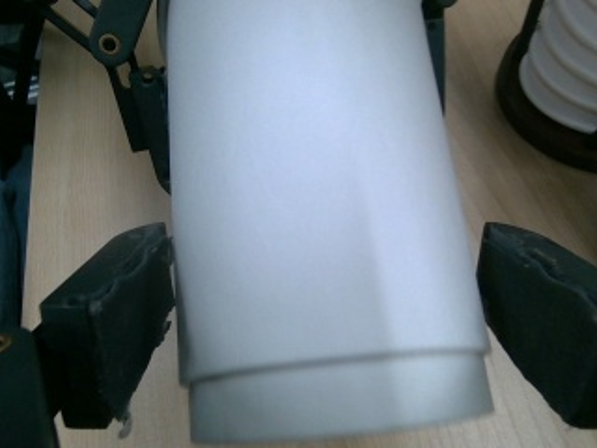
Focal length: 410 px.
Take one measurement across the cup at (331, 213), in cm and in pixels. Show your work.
Actual span ≈ 5.9 cm
Endpoints: (173, 223), (462, 206)
Span in the image = √((462 - 173)² + (223 - 206)²) = 289 px
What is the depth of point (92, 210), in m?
0.23
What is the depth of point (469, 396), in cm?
6.9
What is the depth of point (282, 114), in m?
0.07
